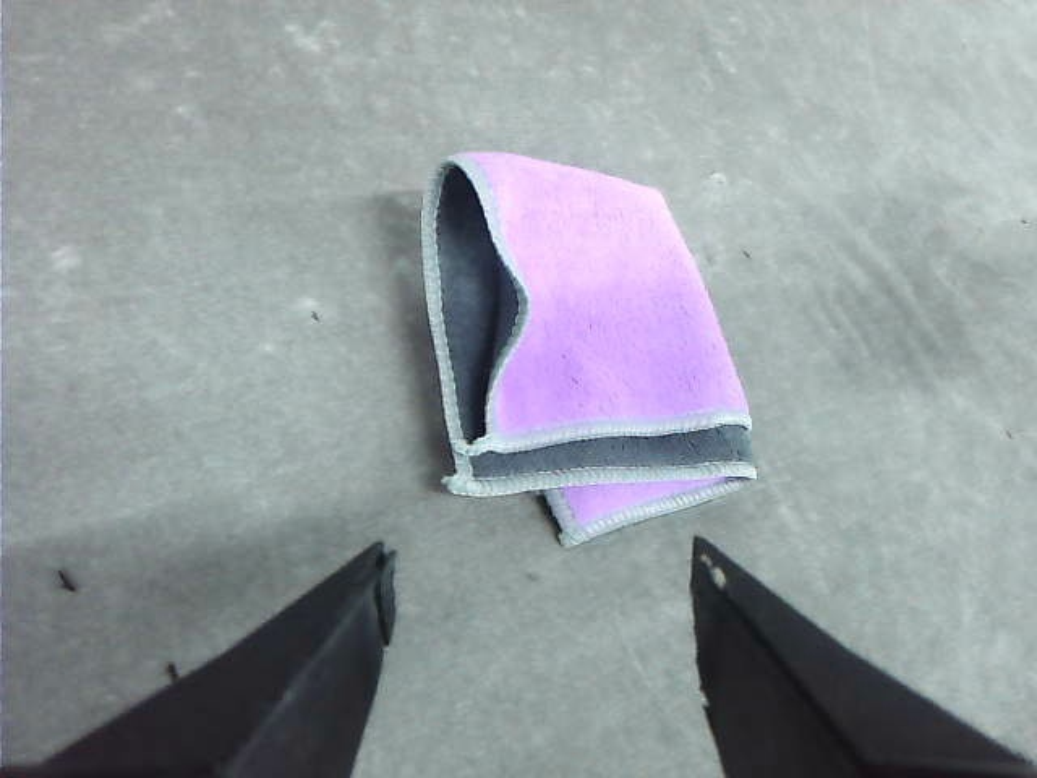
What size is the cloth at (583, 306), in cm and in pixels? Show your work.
Actual size ~ 14.3 cm
Edge pixels: (570, 167), (605, 530)
Size in pixels = sqrt((605 - 570)**2 + (530 - 167)**2) = 365 px
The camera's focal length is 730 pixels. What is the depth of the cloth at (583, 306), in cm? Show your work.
Distance from the camera = focal length * actual size / size in pixels = 730 * 14.3 / 365 = 28.6 cm
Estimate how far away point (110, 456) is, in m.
0.226
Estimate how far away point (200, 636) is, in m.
0.214
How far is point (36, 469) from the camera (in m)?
0.217
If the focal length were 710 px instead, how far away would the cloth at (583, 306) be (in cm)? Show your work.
Distance from the camera = focal length * actual size / size in pixels = 710 * 14.3 / 365 = 27.8 cm
